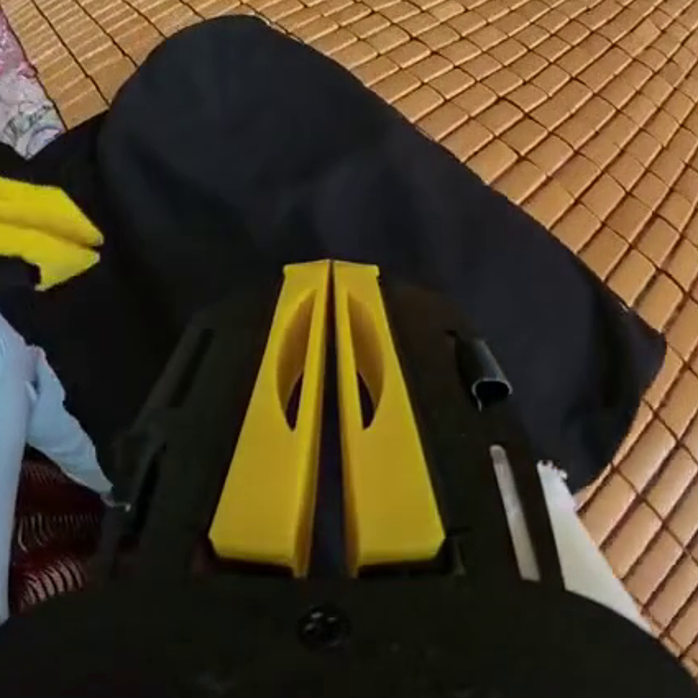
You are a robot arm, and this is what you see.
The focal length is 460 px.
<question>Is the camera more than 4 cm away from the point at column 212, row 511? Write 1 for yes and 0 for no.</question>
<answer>1</answer>
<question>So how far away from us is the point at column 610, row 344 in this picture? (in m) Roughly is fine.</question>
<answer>Around 0.24 m.</answer>
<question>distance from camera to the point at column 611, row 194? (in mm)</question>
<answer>The camera is 306 mm from the point at column 611, row 194.</answer>
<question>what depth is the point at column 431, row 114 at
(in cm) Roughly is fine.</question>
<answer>Looks like 33 cm.</answer>
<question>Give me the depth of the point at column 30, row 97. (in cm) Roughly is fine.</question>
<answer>It's 34 cm away.</answer>
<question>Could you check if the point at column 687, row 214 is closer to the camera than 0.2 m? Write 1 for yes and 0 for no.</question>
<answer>0</answer>
